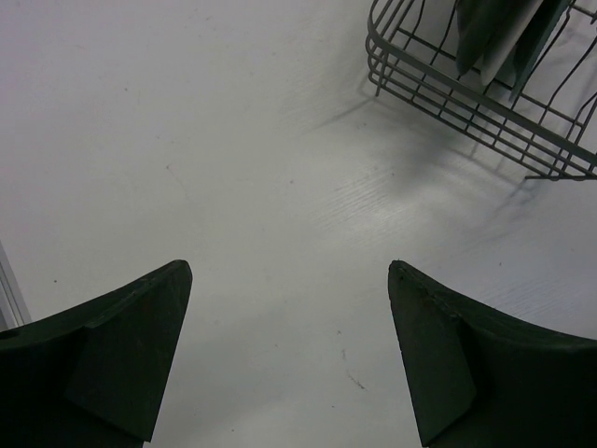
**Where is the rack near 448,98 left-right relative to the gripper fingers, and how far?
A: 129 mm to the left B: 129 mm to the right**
B

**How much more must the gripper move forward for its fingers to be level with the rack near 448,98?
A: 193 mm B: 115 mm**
A

